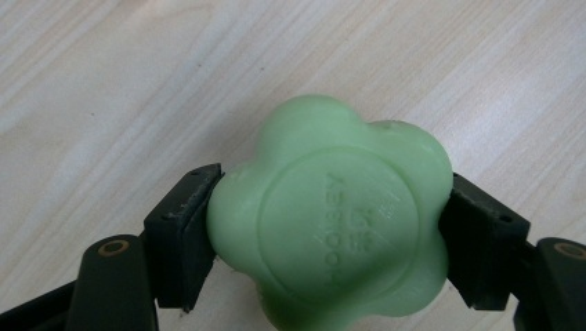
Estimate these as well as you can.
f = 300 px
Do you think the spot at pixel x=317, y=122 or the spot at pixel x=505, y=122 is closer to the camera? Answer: the spot at pixel x=317, y=122
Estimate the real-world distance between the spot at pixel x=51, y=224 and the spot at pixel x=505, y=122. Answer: 19.5 cm
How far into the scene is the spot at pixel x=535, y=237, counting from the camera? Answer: 13.1 cm
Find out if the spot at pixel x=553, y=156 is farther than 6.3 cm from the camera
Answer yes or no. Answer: yes
